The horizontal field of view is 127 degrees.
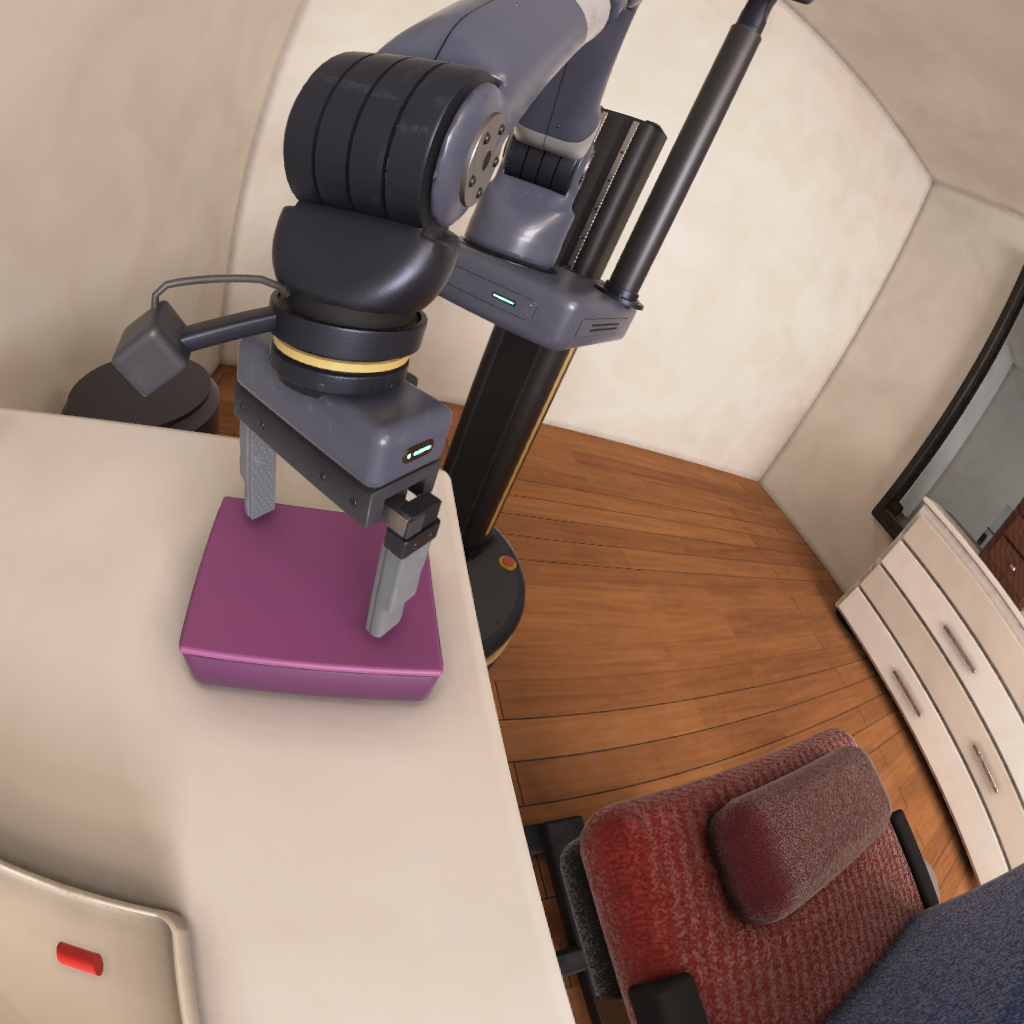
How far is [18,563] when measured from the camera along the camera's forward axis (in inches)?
7.91

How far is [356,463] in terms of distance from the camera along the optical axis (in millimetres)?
172

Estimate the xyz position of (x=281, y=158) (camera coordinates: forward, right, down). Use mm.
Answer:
(1321, -940, -1441)

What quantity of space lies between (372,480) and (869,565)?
319.0 centimetres

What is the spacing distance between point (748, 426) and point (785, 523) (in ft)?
2.43

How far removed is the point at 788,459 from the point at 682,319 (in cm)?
154.5

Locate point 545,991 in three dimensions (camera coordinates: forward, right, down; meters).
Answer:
(0.154, 0.018, 0.264)

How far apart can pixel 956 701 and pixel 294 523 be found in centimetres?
265.9

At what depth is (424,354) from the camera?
2112mm

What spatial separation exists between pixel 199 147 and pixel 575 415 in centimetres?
220.9

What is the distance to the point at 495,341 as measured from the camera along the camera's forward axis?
88.5cm

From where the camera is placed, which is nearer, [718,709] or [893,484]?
[718,709]

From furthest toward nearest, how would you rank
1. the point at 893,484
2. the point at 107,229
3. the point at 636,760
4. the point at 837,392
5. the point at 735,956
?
the point at 837,392
the point at 893,484
the point at 636,760
the point at 107,229
the point at 735,956

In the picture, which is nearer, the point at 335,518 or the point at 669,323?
the point at 335,518

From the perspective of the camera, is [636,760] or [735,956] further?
[636,760]

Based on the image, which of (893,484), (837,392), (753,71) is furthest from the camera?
(837,392)

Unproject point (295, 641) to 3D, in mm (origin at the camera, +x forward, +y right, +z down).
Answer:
(233, -122, 73)

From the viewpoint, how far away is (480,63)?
0.12 metres

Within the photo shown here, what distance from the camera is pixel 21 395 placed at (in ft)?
1.59

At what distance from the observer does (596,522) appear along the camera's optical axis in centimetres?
197.5

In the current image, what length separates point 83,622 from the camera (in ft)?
0.68

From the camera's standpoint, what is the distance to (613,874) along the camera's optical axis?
1.198 feet

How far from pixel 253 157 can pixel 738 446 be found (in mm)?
3317
